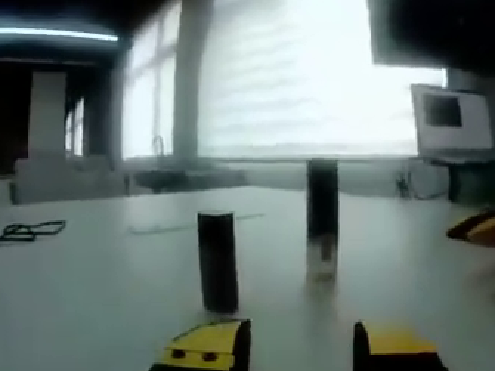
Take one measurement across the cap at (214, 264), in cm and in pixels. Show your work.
Actual size ~ 2.8 cm
Opposite edges: (200, 265), (236, 263)
Size in pixels = sqrt((236 - 200)**2 + (265 - 263)**2) = 36 px
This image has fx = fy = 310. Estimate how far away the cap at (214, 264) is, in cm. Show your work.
Distance from the camera = focal length * actual size / size in pixels = 310 * 2.8 / 36 = 24.1 cm
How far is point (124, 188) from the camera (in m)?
2.675
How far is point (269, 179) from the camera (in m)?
1.903
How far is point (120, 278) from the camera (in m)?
0.292
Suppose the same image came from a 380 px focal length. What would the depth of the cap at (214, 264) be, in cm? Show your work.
Distance from the camera = focal length * actual size / size in pixels = 380 * 2.8 / 36 = 29.6 cm
